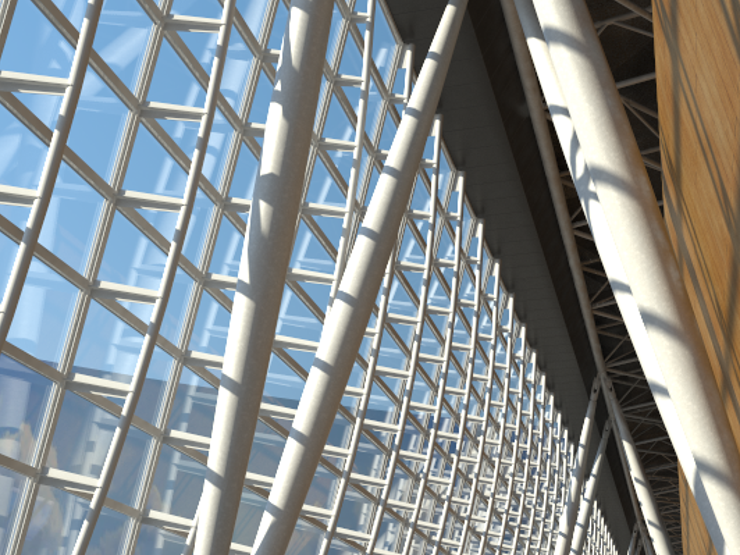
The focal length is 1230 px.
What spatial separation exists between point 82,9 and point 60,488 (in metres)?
5.31

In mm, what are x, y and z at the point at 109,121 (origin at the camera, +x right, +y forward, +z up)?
(-2965, 14393, 1734)

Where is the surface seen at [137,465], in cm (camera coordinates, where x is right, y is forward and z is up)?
(-306, 1588, -244)

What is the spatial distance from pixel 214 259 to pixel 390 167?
3337mm

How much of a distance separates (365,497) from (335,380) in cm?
892

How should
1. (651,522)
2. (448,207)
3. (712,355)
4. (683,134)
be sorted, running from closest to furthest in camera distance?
(683,134) < (712,355) < (448,207) < (651,522)

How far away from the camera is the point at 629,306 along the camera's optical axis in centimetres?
1687

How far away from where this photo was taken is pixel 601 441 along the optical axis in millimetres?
50833

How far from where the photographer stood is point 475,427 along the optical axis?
114 ft

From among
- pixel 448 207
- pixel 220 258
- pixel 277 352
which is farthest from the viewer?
pixel 448 207

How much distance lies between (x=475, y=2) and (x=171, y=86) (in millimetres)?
8883

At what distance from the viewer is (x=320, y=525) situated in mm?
22992

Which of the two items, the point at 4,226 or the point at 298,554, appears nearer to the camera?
the point at 4,226

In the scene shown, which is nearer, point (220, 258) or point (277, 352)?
point (220, 258)

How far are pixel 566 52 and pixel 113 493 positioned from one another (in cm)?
759

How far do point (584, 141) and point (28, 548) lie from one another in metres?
7.76

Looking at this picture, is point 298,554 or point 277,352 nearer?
point 277,352

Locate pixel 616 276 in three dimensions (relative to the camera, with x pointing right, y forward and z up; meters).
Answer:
(3.40, 17.20, 0.00)

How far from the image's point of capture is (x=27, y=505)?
1347 centimetres

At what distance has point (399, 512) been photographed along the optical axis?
28.6 metres

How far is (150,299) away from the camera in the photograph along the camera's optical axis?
45.9ft

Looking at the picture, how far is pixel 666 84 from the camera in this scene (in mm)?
11534

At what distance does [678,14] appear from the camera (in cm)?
984
